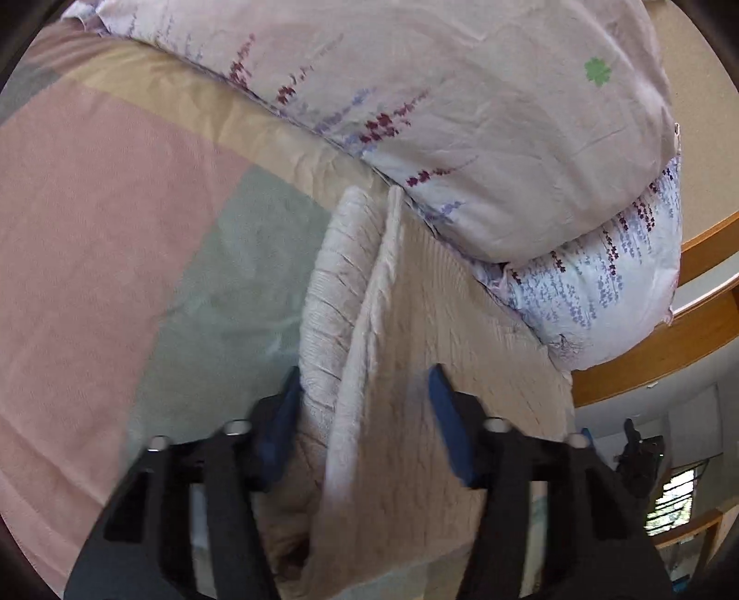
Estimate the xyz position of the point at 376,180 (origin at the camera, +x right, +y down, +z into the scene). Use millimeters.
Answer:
(7, -93, 205)

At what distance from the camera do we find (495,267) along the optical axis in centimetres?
31.3

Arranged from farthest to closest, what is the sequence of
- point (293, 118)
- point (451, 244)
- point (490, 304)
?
point (490, 304) > point (451, 244) > point (293, 118)

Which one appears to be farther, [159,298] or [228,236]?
[228,236]

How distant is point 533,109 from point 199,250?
19.7cm

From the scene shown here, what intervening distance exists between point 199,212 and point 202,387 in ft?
0.24

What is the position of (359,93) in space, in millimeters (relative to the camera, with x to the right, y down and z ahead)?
(-5, -121, 133)

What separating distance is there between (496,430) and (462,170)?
169 millimetres

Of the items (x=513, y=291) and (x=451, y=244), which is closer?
(x=451, y=244)

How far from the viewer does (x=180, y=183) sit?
0.10m

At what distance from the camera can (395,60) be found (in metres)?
0.11

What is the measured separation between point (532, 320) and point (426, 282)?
272 mm

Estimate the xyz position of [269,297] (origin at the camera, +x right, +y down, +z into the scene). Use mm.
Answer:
(-42, -2, 116)

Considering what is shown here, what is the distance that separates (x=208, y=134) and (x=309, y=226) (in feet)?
0.27

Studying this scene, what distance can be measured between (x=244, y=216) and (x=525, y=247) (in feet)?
0.80

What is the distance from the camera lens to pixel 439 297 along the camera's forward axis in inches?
7.77

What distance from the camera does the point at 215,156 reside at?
0.385 feet

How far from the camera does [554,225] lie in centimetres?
21.1

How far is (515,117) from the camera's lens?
130mm

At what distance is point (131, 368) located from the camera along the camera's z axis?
6.7 cm

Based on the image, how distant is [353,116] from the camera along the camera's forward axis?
0.15m

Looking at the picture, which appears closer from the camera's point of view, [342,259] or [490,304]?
[342,259]

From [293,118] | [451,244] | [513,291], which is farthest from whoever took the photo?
[513,291]
